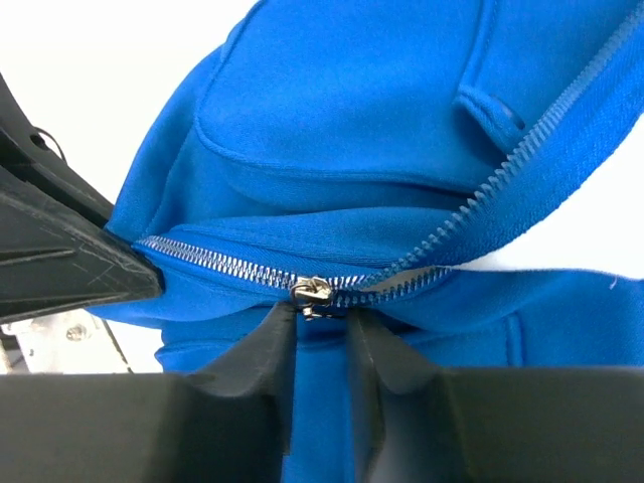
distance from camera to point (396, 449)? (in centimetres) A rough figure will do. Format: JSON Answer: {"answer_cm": 6}
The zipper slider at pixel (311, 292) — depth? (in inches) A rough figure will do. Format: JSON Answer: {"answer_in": 6}
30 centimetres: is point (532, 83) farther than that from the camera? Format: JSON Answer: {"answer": false}
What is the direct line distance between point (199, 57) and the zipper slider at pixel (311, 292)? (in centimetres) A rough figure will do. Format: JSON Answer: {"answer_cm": 22}
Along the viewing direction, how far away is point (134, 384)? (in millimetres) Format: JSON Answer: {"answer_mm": 33}
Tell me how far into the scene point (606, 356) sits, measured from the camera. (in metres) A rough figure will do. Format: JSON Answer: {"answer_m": 0.14}
